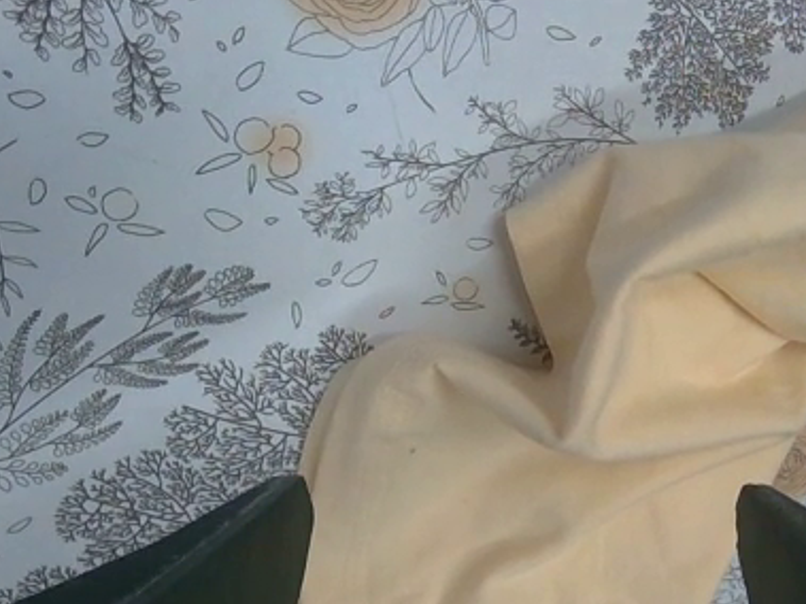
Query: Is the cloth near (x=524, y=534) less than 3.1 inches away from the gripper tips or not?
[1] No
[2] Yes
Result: 1
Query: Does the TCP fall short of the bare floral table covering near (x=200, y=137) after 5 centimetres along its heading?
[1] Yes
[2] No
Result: 1
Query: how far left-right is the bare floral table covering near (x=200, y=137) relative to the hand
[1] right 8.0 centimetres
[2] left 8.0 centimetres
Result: 2
